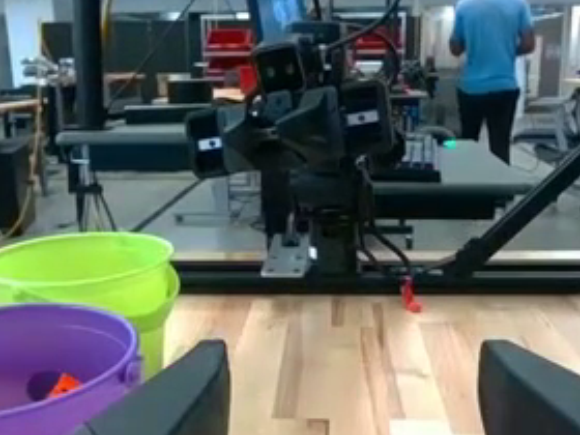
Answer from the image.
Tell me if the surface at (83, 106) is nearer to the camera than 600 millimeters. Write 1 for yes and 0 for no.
0
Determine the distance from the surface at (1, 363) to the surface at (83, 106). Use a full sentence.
In the real scene, the surface at (1, 363) and the surface at (83, 106) are separated by 836 millimeters, point to point.
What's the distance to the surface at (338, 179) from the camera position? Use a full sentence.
The range from the camera to the surface at (338, 179) is 726 millimeters.
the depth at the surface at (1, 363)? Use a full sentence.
The camera is separated from the surface at (1, 363) by 406 millimeters.
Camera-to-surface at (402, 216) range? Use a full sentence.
The depth of the surface at (402, 216) is 1084 millimeters.
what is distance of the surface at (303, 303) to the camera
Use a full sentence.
From the lens, the surface at (303, 303) is about 740 millimeters away.
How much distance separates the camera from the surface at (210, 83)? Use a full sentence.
Along the camera's viewing axis, the surface at (210, 83) is 1499 millimeters out.
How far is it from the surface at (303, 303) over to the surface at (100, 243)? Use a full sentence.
In the real scene, the surface at (303, 303) and the surface at (100, 243) are separated by 248 millimeters, point to point.
